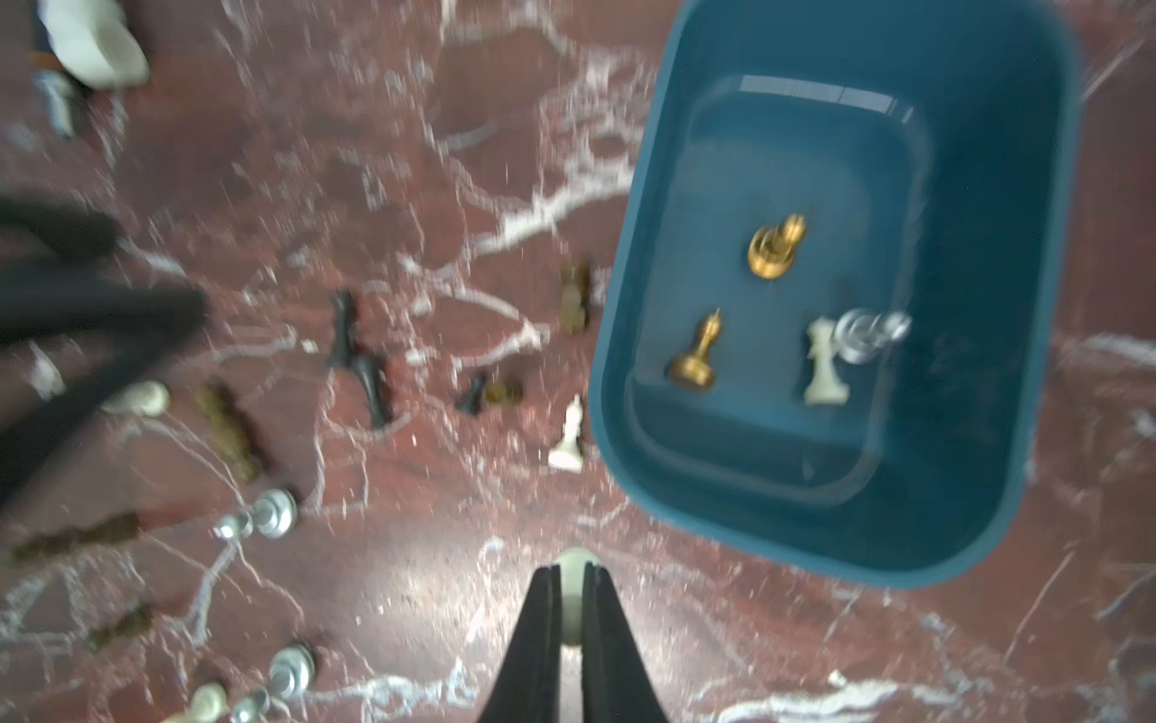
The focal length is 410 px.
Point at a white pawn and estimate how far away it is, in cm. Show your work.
Location: (825, 390)
Edge pixels: (826, 404), (827, 318)
Size in the image = sqrt((827 - 826)**2 + (404 - 318)**2) = 86 px
True size ~ 4.3 cm
Depth = focal length * true size / size in the image = 410 * 4.3 / 86 = 20.5 cm
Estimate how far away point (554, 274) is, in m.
0.251
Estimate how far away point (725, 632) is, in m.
0.218
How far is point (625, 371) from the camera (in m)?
0.232
